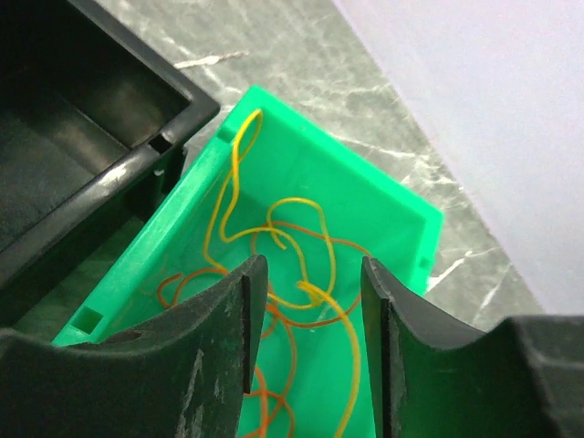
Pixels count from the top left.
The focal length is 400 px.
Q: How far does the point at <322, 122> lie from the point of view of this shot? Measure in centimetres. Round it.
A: About 30 cm.
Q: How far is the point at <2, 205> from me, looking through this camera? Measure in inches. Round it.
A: I'd estimate 8 in.
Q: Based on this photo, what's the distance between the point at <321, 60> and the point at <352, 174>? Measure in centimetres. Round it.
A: About 17 cm apart.
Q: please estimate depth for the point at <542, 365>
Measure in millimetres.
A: Estimated at 31 mm.
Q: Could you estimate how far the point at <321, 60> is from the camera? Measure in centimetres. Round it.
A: Approximately 33 cm.
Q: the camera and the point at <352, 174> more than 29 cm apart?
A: no
